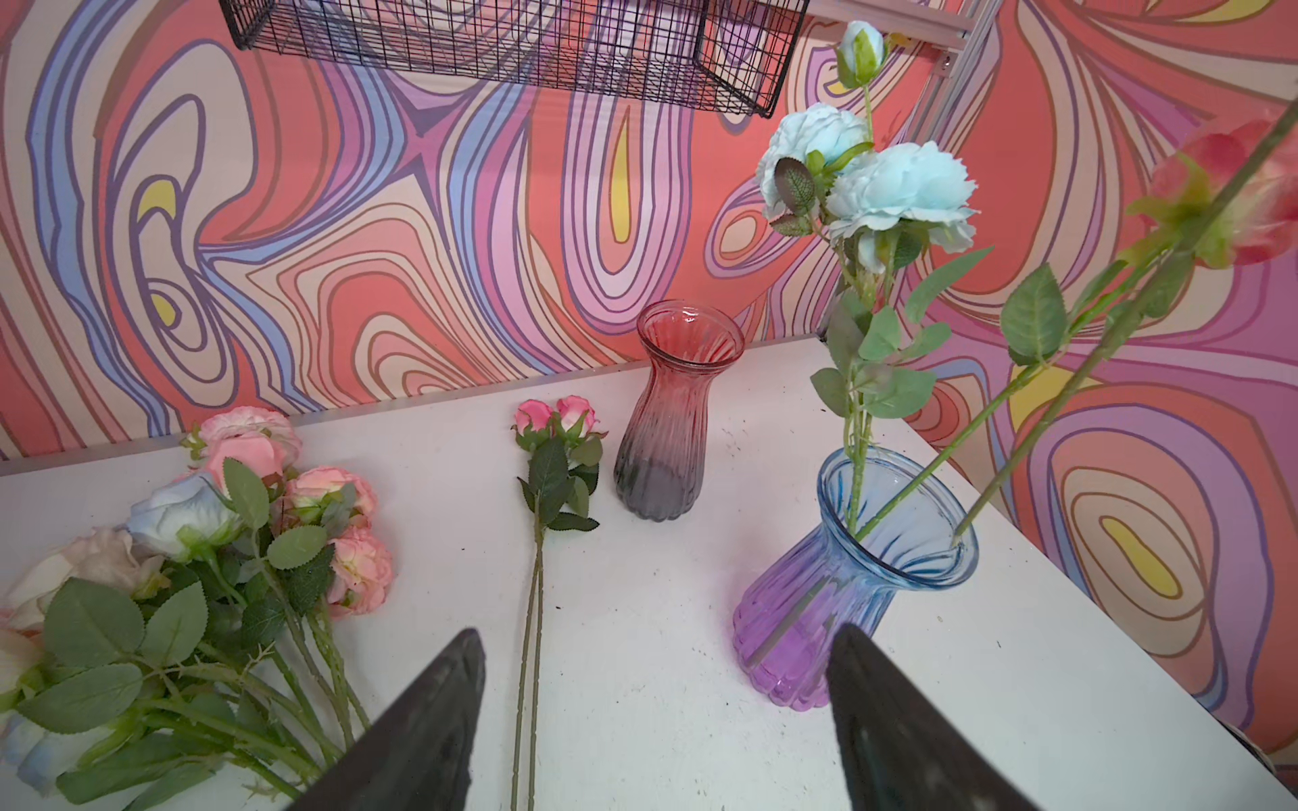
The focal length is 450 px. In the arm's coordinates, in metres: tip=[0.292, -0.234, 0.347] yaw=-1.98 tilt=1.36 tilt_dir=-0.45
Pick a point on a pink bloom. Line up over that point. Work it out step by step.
Pink bloom: pixel (362, 559)
Where the gripper would land: below the picture
Offset right in the picture ≈ -0.195 m
Offset up in the picture ≈ 0.179 m
Picture right, in the arm's axes = (cos(yaw), sin(yaw)) = (cos(-1.98), sin(-1.98)) = (-0.398, -0.917)
Picture up, in the arm's axes = (-sin(yaw), cos(yaw)) = (0.917, -0.398)
Move = offset right × picture right + offset up × picture up = -0.195 × (-0.398, -0.917) + 0.179 × (0.917, -0.398) = (0.242, 0.108) m
Goal = tip + move = (0.292, -0.234) + (0.242, 0.108) = (0.534, -0.126) m
Length of the move = √(0.242² + 0.108²) = 0.265 m
Lined up before moving (within 0.02 m)? 0.265 ≥ 0.02, so no
